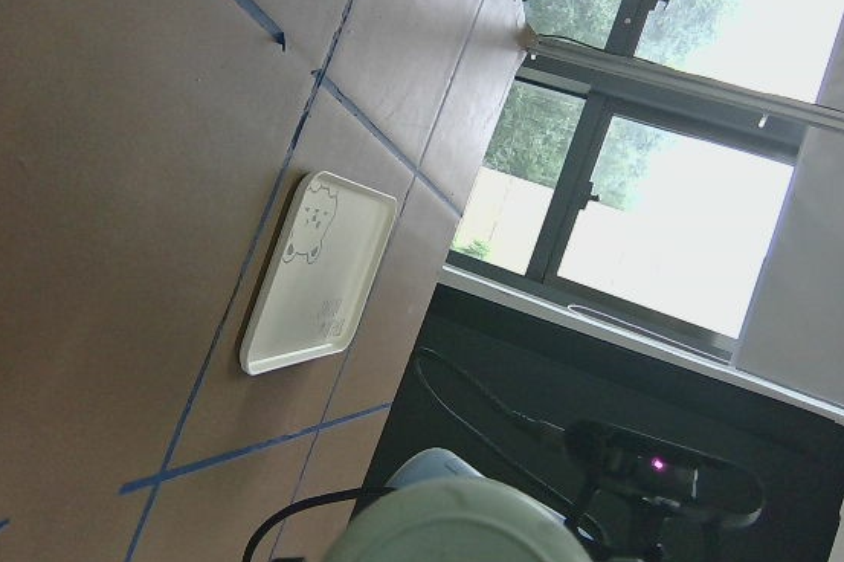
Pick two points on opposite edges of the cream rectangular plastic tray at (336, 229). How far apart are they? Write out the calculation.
Actual span ~ 22.3 cm
Opposite edges: (289, 364), (352, 183)
Span in pixels = sqrt((352 - 289)**2 + (364 - 183)**2) = 192 px
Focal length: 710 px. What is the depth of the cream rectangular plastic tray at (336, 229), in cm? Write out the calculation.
Distance = focal length * actual span / span in pixels = 710 * 22.3 / 192 = 82.5 cm
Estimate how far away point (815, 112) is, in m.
1.31
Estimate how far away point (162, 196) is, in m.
0.51
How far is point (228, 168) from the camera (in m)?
0.58
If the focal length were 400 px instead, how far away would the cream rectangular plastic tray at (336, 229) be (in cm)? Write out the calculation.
Distance = focal length * actual span / span in pixels = 400 * 22.3 / 192 = 46.5 cm
